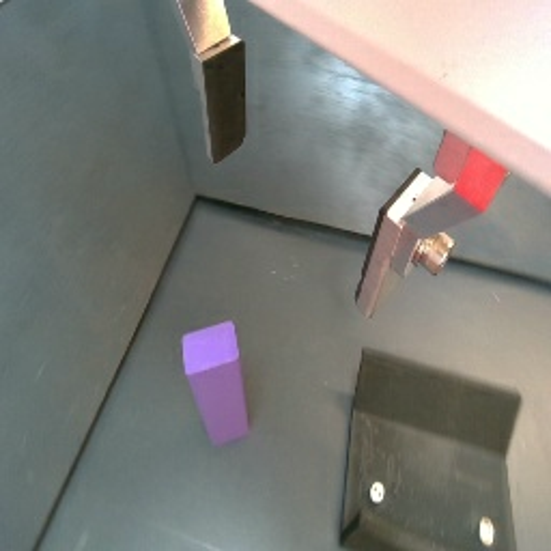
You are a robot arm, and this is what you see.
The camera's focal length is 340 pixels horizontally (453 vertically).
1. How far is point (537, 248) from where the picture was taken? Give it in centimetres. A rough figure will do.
about 34 cm
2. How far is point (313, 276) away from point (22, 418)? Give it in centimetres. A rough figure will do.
about 26 cm
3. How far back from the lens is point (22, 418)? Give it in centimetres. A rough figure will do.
about 24 cm
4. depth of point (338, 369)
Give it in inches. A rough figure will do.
about 12 in
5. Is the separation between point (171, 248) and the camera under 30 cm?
no
